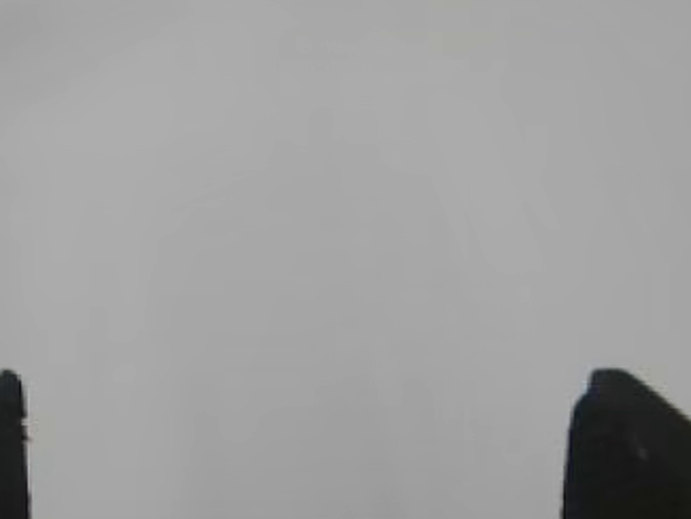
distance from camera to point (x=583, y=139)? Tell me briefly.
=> Looks like 44.2 cm.
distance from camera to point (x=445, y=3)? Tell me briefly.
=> Looks like 48.7 cm.
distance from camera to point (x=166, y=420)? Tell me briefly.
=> Looks like 36.7 cm.
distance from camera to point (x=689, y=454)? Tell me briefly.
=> Looks like 9.8 cm.
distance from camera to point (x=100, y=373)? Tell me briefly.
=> Looks like 37.7 cm.
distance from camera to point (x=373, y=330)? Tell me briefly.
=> Looks like 38.9 cm.
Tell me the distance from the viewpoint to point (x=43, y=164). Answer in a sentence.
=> I'd estimate 43.1 cm.
